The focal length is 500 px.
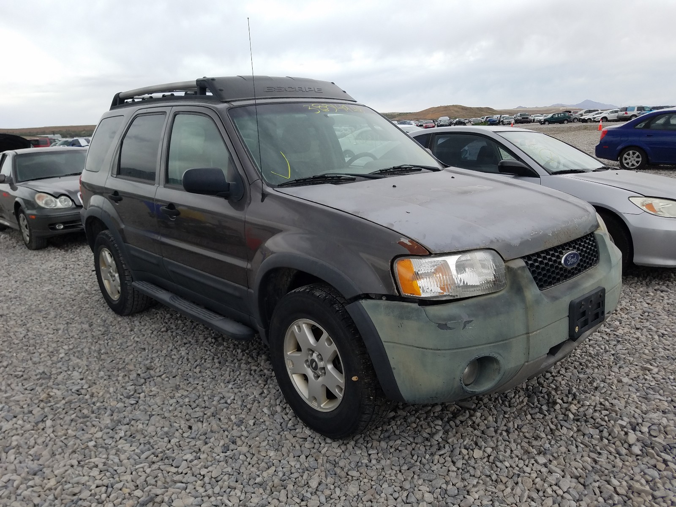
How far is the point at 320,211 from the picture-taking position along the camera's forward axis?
2584 millimetres

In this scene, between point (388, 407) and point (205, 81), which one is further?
point (205, 81)

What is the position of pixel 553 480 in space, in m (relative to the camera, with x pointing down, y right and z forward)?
(1.07, 1.02, 2.37)

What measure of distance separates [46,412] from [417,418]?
233cm

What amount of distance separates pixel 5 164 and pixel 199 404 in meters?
8.19

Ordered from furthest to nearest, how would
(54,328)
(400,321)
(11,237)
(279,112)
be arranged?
1. (11,237)
2. (54,328)
3. (279,112)
4. (400,321)

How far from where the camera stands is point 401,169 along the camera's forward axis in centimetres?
344

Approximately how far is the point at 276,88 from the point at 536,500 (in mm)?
3018

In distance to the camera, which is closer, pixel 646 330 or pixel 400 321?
pixel 400 321

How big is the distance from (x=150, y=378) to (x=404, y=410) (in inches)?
72.1

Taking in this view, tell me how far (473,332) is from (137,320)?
3485 mm

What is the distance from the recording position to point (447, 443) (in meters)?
2.70

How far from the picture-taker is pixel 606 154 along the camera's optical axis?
12.4 metres

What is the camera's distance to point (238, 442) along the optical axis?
280cm

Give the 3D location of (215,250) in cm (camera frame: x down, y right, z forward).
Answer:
(-2, -79, 325)

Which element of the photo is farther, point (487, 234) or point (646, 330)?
point (646, 330)

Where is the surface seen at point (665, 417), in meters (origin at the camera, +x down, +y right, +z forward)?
(0.91, 1.82, 2.80)

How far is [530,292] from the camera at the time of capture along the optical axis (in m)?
2.31

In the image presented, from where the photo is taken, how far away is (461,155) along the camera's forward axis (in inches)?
240

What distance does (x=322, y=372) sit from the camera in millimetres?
2662

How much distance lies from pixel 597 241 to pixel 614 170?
3328 mm

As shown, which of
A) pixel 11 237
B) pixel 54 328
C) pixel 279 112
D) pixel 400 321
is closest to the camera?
pixel 400 321

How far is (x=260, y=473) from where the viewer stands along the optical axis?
100 inches
